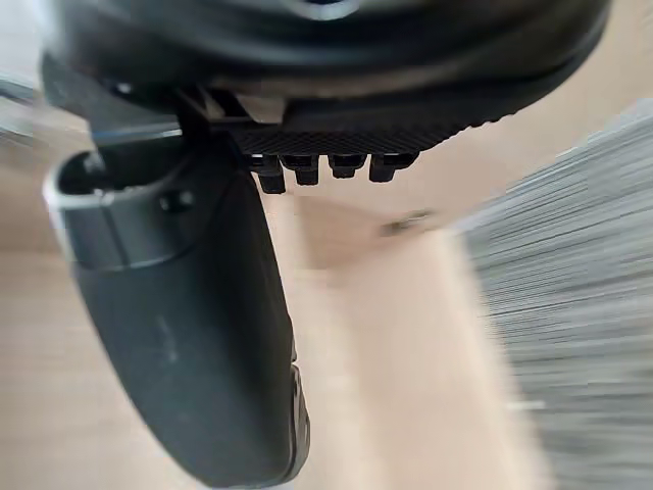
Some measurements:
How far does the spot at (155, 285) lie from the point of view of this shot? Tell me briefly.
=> 5.2 cm, roughly.
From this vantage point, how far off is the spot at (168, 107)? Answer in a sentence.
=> I'd estimate 5.0 cm.
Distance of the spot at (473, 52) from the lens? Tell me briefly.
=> 4.7 cm or so.
